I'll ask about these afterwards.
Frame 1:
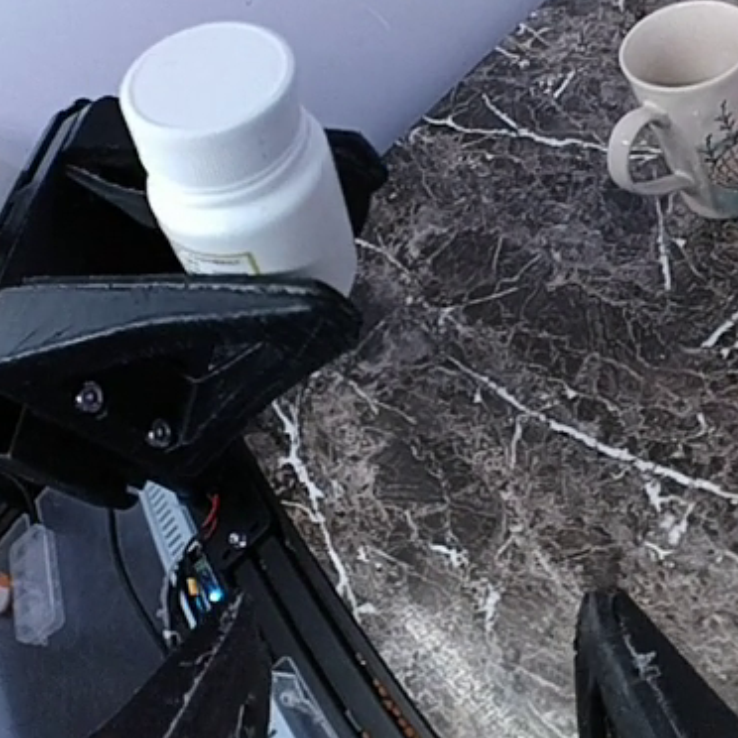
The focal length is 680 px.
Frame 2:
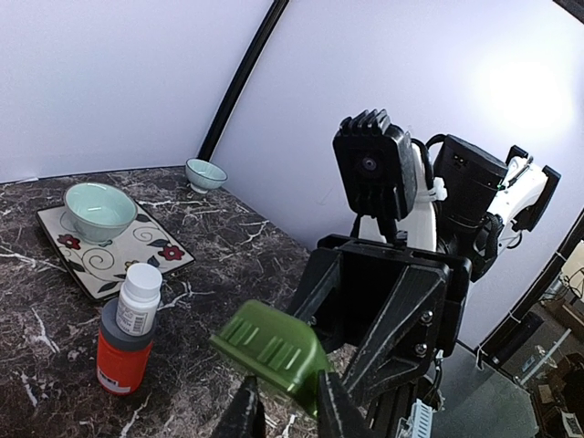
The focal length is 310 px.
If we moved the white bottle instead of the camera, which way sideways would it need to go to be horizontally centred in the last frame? Right.
